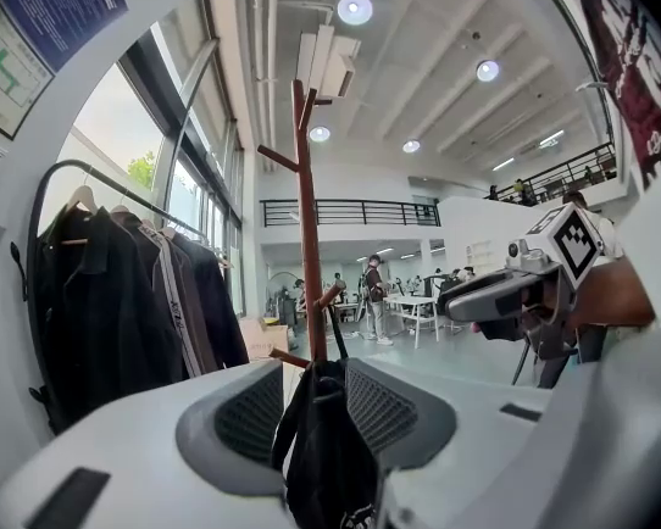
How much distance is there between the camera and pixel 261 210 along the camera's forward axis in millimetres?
4711

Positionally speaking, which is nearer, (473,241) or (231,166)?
(231,166)

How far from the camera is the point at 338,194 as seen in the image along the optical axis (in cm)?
520.9

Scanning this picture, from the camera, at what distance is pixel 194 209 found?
1.59 metres

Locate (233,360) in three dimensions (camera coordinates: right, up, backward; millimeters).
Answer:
(-407, -410, -661)

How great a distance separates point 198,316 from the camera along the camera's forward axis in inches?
20.42

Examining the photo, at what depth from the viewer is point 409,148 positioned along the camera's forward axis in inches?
197.82

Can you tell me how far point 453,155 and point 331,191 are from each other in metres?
4.94

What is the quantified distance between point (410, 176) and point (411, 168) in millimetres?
285

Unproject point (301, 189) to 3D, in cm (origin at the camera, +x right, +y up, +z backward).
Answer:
(-5.4, 14.8, -34.4)

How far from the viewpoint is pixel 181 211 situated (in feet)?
4.32

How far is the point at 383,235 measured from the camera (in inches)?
214.19

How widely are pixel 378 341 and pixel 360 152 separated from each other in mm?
5431

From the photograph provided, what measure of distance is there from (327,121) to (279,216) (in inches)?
114.56

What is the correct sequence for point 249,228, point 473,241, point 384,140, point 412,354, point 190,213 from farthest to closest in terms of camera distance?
point 384,140, point 473,241, point 249,228, point 412,354, point 190,213

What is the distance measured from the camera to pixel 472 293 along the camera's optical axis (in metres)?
0.18

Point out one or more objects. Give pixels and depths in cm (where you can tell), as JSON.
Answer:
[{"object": "rack pole", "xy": [310, 218], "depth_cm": 33.9}, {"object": "bag", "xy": [327, 462]}]

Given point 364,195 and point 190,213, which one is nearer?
point 190,213
